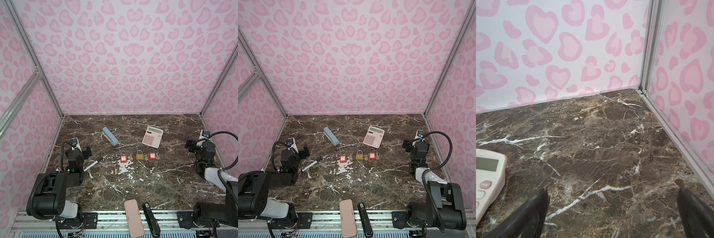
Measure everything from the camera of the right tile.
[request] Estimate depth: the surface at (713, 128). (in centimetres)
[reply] around 25.4 centimetres
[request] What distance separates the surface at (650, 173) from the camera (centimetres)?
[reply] around 24.4 centimetres
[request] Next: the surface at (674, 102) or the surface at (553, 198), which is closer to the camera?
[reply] the surface at (553, 198)
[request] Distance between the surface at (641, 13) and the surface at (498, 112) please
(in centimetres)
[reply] around 48.8 centimetres
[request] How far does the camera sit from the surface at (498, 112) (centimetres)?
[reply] around 43.2 centimetres
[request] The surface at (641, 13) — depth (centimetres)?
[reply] around 35.9 centimetres
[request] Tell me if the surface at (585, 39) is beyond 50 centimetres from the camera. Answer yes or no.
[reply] no
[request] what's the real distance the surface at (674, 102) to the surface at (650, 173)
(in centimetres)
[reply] around 22.5 centimetres
